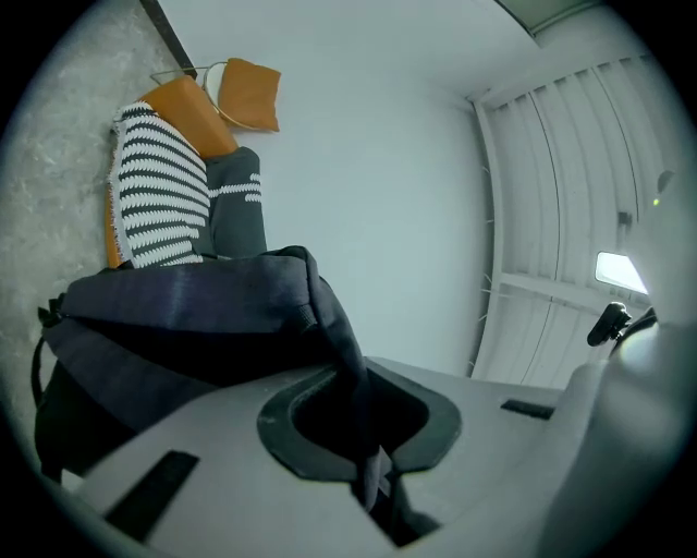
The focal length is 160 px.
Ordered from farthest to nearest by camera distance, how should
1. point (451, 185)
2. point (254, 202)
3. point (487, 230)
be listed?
point (487, 230) > point (451, 185) > point (254, 202)

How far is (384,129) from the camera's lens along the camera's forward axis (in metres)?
1.019

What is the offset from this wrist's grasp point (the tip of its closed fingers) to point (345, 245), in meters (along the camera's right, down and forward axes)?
(-0.032, -0.276, 1.031)

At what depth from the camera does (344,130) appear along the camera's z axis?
0.958 meters

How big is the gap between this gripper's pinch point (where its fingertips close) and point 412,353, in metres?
1.689

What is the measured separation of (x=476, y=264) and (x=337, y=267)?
4.920ft

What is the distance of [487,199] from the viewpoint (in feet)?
4.623

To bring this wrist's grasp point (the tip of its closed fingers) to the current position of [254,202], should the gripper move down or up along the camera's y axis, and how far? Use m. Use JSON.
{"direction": "up", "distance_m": 0.516}

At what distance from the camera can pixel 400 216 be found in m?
1.201

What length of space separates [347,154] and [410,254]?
89.5 centimetres

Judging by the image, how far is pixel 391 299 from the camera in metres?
1.305

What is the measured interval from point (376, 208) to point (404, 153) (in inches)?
21.86

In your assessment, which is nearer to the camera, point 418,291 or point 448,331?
point 418,291

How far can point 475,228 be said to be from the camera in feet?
4.670

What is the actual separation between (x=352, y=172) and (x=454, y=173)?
3.359ft

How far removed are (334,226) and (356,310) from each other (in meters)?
0.640

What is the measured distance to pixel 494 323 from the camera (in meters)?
1.450

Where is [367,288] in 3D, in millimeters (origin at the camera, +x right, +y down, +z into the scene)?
(139, 82, 1233)

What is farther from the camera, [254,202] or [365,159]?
[365,159]

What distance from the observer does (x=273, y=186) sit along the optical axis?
942 mm

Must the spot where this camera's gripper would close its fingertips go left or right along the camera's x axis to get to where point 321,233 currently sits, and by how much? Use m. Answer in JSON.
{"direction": "left", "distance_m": 0.193}

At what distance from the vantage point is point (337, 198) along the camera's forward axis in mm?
1063

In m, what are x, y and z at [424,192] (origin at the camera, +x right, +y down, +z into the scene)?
(0.624, -0.709, 1.211)

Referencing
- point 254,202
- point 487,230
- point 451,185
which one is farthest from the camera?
point 487,230

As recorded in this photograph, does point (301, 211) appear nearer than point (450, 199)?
Yes

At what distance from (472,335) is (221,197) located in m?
2.787

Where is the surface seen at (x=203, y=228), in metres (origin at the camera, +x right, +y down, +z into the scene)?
(-0.779, -0.263, 0.690)
